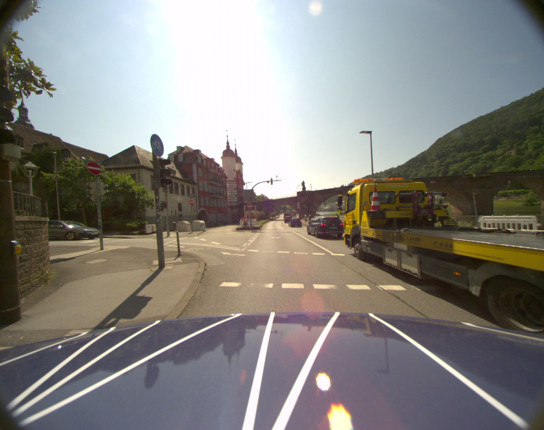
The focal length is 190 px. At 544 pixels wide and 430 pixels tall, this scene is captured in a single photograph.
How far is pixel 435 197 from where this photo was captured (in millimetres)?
5231

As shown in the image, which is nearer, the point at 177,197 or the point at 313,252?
the point at 313,252

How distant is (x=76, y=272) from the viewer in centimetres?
564

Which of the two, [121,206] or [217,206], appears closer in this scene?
[121,206]

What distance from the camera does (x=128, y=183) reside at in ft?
71.9

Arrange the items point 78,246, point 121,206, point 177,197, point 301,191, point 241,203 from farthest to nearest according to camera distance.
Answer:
point 241,203 → point 301,191 → point 177,197 → point 121,206 → point 78,246

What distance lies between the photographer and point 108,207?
22109 mm

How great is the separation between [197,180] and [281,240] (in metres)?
39.4

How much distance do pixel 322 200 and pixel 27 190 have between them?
63635 mm

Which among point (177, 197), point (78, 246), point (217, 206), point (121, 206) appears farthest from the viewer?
point (217, 206)

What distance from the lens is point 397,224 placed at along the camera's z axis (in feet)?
19.1

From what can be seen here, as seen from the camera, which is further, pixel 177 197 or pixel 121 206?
pixel 177 197

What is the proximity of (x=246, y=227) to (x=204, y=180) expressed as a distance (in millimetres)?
30414

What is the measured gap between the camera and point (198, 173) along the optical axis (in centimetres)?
4694

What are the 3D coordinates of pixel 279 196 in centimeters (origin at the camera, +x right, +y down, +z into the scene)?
(225, -761, 6956)

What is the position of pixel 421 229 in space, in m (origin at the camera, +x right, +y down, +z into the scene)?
(3.90, 0.32, 5.01)

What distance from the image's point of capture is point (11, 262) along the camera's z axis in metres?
2.65

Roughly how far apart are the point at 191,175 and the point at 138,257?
42.0m

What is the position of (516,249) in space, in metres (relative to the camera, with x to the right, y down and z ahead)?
(3.93, 0.52, 3.08)

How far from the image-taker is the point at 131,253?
858 cm

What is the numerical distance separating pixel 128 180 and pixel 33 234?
23223mm

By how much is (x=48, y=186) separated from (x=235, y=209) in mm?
50442

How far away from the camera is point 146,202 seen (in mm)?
23360
